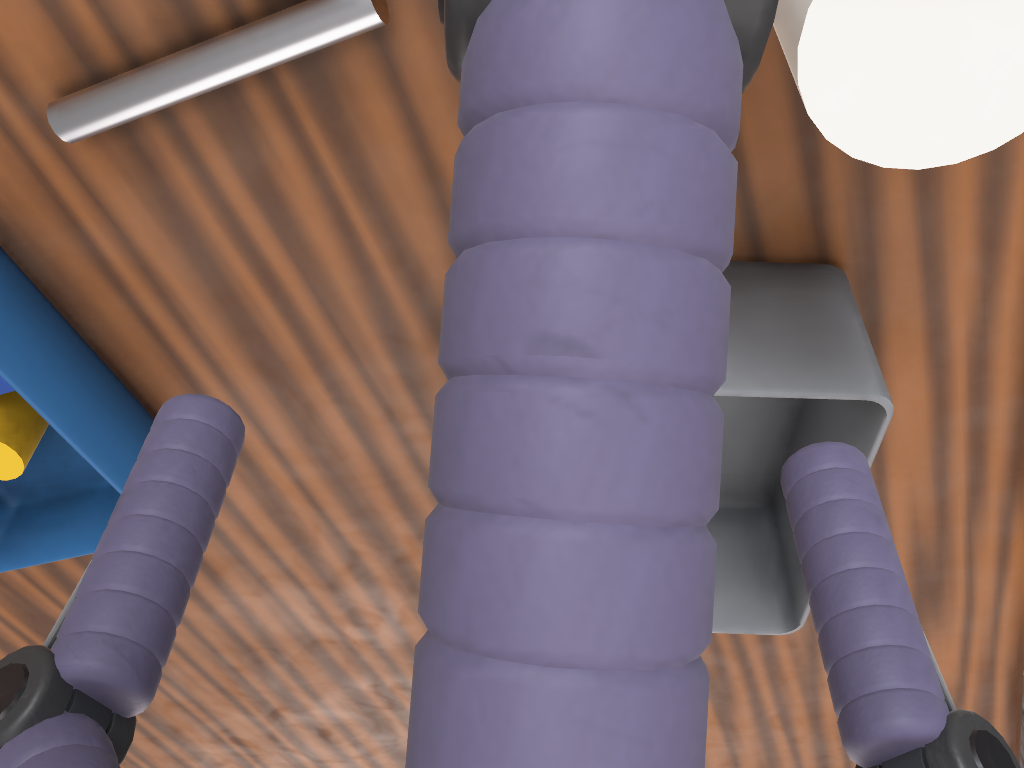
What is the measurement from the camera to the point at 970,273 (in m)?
0.384

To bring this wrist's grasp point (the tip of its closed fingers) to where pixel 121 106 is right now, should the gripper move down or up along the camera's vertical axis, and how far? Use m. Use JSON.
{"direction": "up", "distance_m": 0.086}

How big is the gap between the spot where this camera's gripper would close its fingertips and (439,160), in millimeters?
240

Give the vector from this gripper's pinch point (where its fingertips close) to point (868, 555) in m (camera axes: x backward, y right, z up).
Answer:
(0.000, 0.048, -0.036)

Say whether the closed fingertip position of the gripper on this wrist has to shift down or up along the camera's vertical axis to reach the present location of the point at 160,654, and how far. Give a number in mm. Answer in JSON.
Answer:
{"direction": "down", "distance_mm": 47}

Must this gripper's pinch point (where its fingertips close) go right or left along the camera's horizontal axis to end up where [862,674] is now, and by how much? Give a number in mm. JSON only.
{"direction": "right", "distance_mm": 43}

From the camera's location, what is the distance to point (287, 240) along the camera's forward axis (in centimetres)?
38.5

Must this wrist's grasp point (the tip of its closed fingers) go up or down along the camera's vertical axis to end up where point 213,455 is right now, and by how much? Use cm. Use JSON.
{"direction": "down", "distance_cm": 2.2}

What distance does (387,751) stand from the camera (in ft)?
2.376

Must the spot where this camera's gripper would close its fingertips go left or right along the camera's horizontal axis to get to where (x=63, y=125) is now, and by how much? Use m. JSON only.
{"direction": "left", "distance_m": 0.164}

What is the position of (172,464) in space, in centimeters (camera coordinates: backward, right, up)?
(-13.4, -4.9, -1.2)

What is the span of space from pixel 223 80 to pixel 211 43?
0.012 m

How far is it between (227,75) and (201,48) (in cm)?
1.2

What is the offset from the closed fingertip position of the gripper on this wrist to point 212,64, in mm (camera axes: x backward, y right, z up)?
(-186, -105, 97)

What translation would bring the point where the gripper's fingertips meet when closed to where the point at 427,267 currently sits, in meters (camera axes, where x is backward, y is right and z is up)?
(-0.262, -0.038, 0.038)

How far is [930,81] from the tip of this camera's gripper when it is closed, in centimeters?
11.5

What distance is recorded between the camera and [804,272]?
0.375 m

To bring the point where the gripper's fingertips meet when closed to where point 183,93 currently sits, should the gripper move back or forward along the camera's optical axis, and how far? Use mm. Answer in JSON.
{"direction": "forward", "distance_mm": 194}

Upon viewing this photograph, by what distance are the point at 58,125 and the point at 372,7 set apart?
0.127 meters

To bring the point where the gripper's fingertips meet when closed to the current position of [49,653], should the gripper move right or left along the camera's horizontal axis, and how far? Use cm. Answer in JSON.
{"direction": "left", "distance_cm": 5.9}
